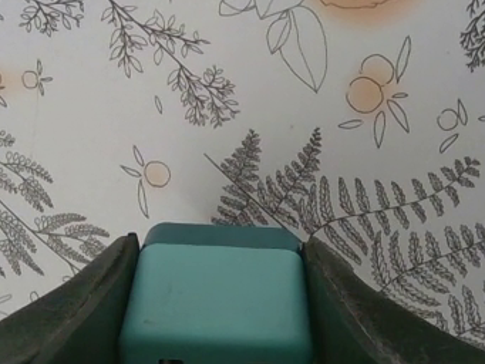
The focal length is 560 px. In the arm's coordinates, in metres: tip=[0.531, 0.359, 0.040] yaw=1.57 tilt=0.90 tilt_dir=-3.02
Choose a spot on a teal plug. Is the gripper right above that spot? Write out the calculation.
Teal plug: at (216, 349)
Where the gripper would land: (221, 251)
Error right in the picture: about 0.006 m
Error up in the picture: about -0.015 m
Picture right, in the arm's axes = (cos(yaw), sin(yaw)) = (cos(1.57), sin(1.57)) = (0.001, 1.000)
Picture up, in the arm's axes = (-sin(yaw), cos(yaw)) = (-1.000, 0.001)
Move = error right * picture right + error up * picture up = 0.006 * (0.001, 1.000) + (-0.015) * (-1.000, 0.001) = (0.015, 0.006) m
Goal = tip + move = (0.531, 0.359) + (0.015, 0.006) = (0.546, 0.365) m
Distance to move = sqrt(0.015^2 + 0.006^2) = 0.016 m
Lined up (within 0.02 m)? 0.016 < 0.02, so yes
